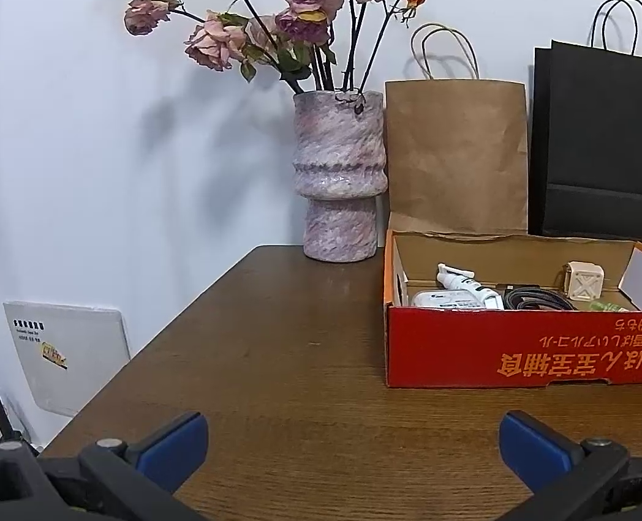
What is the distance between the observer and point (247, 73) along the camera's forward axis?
544 mm

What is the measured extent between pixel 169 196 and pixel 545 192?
0.62m

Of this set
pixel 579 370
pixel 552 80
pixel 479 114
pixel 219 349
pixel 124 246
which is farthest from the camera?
pixel 124 246

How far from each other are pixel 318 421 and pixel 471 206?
416 mm

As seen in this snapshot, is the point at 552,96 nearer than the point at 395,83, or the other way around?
the point at 552,96

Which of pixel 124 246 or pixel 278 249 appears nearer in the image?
pixel 278 249

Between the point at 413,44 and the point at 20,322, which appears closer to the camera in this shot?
the point at 413,44

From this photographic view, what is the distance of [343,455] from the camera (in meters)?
0.27

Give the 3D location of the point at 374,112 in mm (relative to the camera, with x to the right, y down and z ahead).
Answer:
(69, -198, 587)

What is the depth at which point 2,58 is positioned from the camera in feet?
2.59

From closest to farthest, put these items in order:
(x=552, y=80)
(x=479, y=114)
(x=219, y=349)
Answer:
1. (x=219, y=349)
2. (x=552, y=80)
3. (x=479, y=114)

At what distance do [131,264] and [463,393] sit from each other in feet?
2.38

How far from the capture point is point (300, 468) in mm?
260

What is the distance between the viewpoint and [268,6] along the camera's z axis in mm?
660

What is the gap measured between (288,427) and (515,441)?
211 mm

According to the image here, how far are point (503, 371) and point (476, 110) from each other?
1.330ft

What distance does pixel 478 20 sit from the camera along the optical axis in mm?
595

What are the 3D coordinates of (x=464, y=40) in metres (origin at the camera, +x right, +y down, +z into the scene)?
(0.200, -0.324, 0.586)

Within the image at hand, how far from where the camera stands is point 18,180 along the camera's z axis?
86.8 centimetres

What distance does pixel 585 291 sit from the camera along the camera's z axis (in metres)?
0.47

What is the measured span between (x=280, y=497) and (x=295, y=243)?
55.4cm

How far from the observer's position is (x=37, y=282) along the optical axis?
938mm

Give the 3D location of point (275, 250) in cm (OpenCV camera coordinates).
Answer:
(-7.1, -1.7, 71.7)
